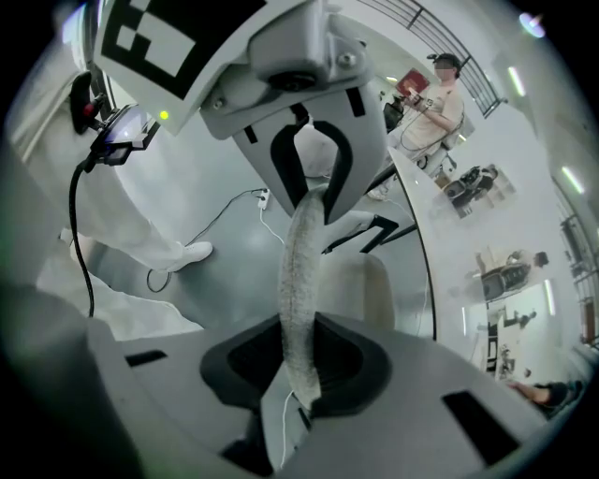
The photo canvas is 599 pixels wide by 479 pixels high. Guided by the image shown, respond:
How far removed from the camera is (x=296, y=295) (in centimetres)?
9.2

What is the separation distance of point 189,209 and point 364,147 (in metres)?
1.163

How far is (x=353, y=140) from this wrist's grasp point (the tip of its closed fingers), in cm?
11.9

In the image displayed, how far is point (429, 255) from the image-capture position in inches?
9.74

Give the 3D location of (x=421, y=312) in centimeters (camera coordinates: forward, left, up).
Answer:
(117.6, -132.0, -78.7)

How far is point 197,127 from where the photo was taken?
1.223 metres

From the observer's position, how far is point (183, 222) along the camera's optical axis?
2.636 ft

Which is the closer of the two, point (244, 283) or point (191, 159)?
point (244, 283)

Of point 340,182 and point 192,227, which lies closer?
point 340,182

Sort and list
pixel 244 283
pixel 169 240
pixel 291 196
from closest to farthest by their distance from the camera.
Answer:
pixel 291 196, pixel 169 240, pixel 244 283

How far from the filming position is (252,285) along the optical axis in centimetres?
78.6

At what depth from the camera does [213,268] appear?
2.477 feet

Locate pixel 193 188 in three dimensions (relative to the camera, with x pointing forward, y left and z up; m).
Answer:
(0.914, 0.853, 0.418)

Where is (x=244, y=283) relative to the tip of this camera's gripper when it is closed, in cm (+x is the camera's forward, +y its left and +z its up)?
(67.3, 32.7, -19.1)

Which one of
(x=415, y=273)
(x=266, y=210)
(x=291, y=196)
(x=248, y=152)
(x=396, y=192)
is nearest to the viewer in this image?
(x=248, y=152)

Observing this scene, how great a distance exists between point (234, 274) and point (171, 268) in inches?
13.73

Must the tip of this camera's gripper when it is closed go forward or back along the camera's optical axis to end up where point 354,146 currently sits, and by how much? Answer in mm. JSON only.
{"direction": "back", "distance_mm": 43}

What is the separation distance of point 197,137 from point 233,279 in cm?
164.2

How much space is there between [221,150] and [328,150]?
1.036m

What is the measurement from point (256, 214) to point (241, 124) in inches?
37.81

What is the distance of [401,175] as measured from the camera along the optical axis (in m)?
0.391

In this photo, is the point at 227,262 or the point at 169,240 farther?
the point at 227,262

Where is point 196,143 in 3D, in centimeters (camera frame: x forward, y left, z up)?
(111.0, 111.8, 104.0)

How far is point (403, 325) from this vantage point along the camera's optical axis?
1.053 meters

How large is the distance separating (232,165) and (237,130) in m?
1.333

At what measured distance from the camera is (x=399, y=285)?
1193 mm

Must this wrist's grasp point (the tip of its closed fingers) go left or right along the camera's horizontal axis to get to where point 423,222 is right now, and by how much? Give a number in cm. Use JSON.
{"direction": "right", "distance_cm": 32.5}
